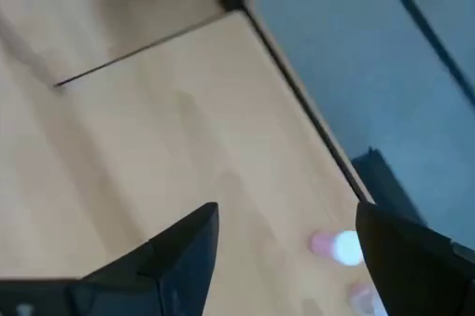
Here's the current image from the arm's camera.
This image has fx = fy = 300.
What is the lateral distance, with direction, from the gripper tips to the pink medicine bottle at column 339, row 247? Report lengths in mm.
right: 55mm
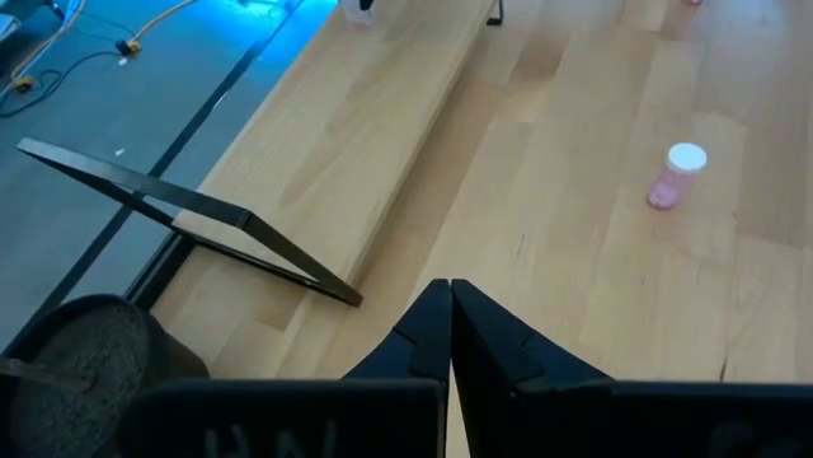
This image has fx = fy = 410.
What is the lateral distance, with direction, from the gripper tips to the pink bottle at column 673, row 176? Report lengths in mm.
right: 201mm
